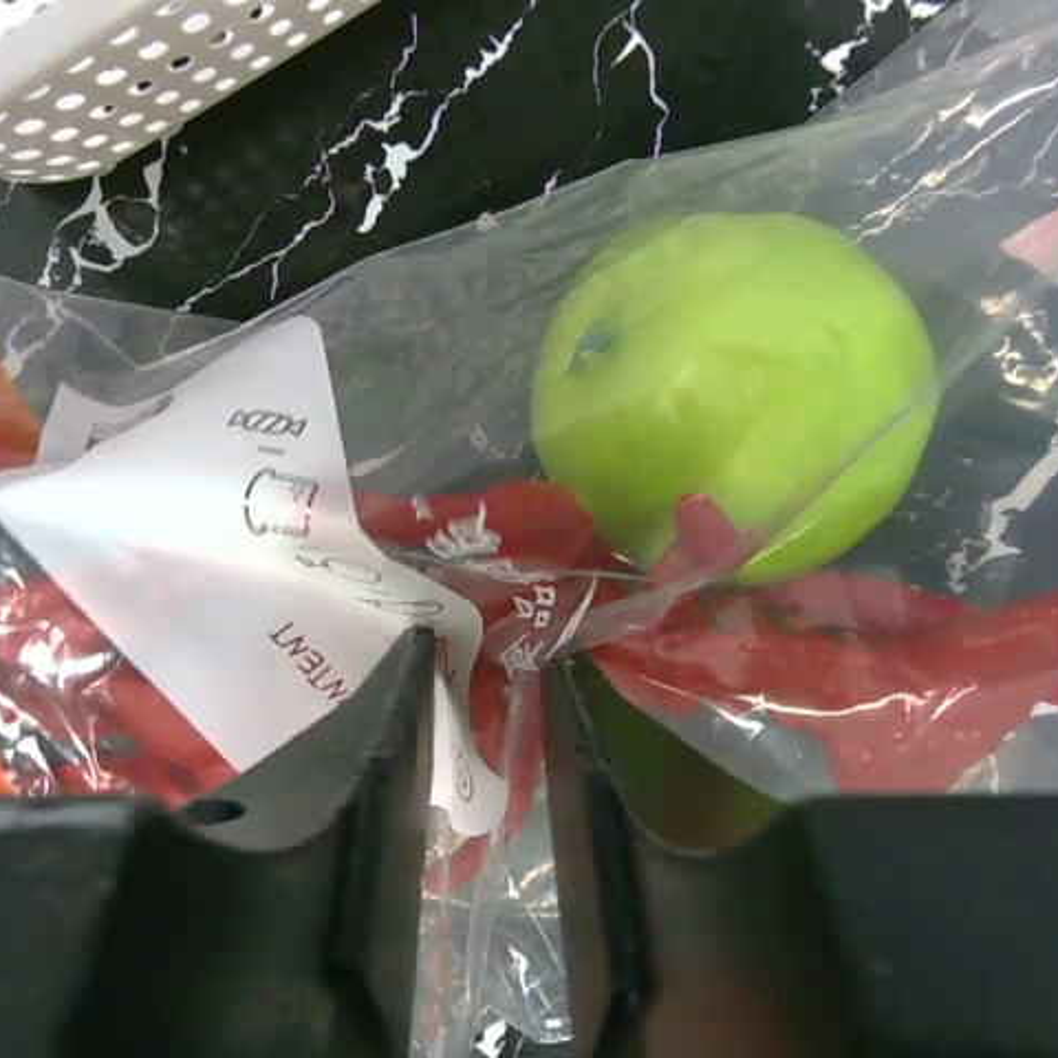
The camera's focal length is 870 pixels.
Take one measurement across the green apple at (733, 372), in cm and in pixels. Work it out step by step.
Physical span ~ 6.8 cm
Edges: (733, 214), (733, 523)
Apparent span = 523 - 214 = 309 px
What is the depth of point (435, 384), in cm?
23.8
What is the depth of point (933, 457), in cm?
22.3
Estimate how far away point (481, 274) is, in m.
0.235
